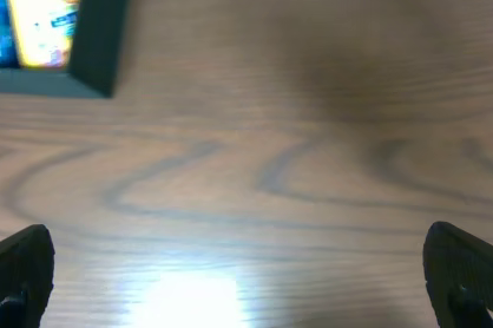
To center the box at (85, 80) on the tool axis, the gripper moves 119 mm left and 31 mm down.
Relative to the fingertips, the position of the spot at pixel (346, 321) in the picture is lower.
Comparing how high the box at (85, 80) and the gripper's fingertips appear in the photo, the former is higher.
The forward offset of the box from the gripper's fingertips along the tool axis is 216 mm.
